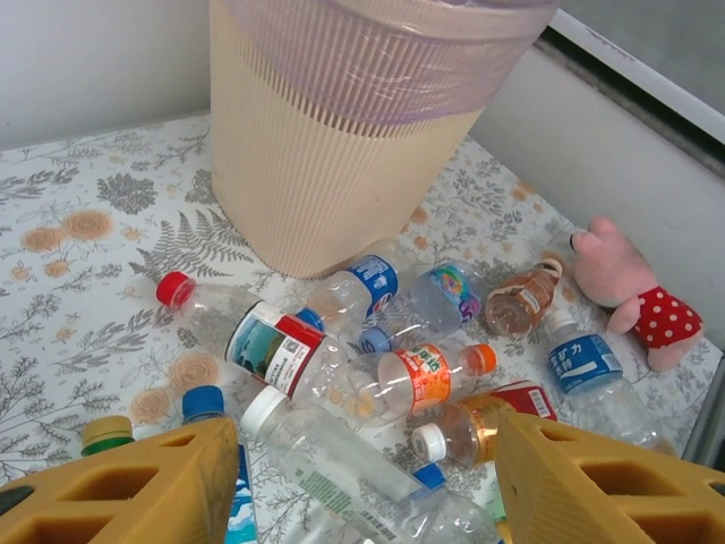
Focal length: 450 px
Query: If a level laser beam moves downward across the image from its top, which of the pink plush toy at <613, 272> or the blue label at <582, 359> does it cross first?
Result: The pink plush toy
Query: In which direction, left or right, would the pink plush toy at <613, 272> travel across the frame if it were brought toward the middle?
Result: Left
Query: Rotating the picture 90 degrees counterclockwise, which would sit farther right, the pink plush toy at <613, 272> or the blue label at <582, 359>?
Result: The blue label
